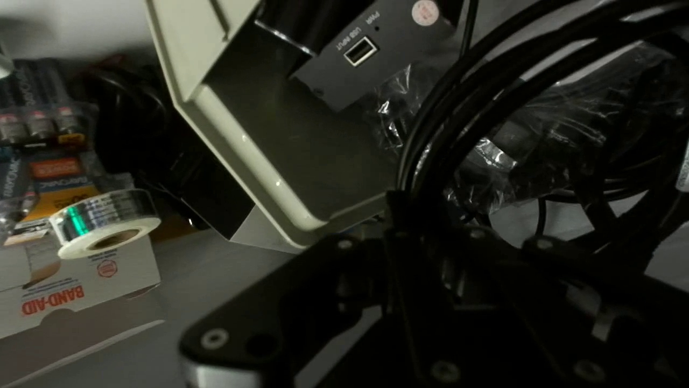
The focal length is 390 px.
Nearer to camera: the tape roll seen at (105, 220), or the USB port seen at (360, 50)? Tell me briefly.
Answer: That's the USB port.
Which object has the greater depth, pixel (285, 268) or pixel (122, 59)? Tell me briefly.
Answer: It would be pixel (122, 59).
What distance is there between the USB port seen at (360, 50) and pixel (143, 352), in centimetres? Tell me briefly.
Answer: Around 31.8 centimeters.
Tell me the distance from the viewpoint to pixel (143, 352). In centimetres, please. Tell me briefly.
Answer: Its depth is about 34.2 centimeters.
